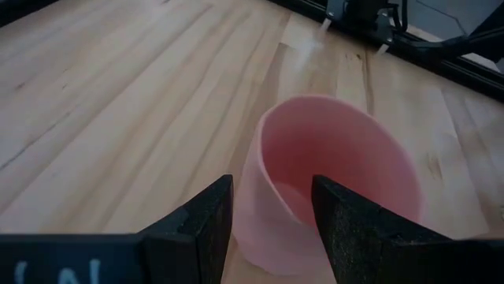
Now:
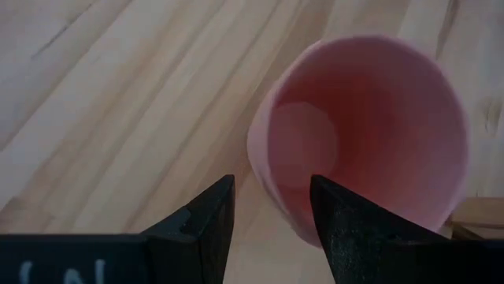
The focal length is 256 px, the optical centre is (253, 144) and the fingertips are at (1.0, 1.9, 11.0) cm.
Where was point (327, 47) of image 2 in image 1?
[284, 105]
